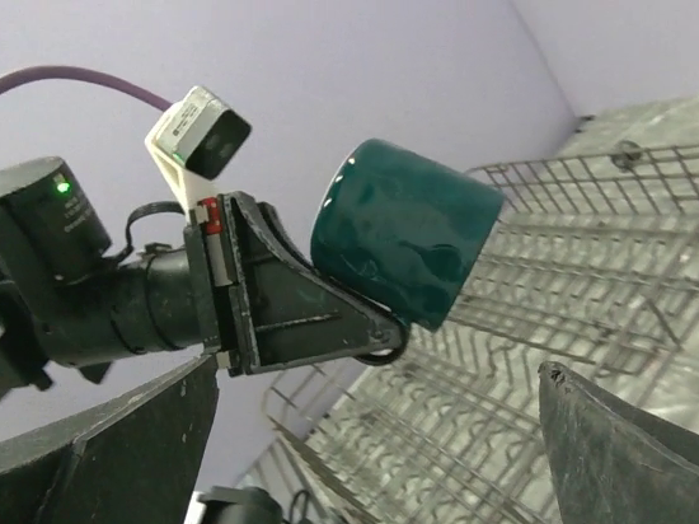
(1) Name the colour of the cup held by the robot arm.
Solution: Dark green
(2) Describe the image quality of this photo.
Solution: The photo is evenly lit but slightly soft and grainy.
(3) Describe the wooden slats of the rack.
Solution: The rack is metal wire, not wood.
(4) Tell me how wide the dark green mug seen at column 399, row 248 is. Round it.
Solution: It measures about 3 in.
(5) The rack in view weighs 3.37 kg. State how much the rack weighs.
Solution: The rack weighs 3.37 kg.
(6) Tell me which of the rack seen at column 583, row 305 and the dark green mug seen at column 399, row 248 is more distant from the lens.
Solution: Probably the rack.
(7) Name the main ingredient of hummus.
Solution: Chickpeas
